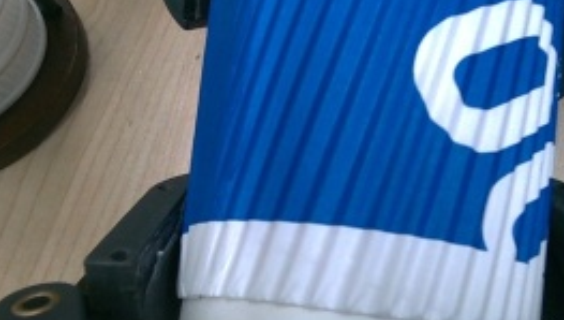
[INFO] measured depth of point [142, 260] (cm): 6.9
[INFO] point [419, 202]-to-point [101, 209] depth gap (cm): 11.5
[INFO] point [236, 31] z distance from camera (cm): 6.7
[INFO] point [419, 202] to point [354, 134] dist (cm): 1.2
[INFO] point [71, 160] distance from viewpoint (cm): 18.4
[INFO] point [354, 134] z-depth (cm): 6.1
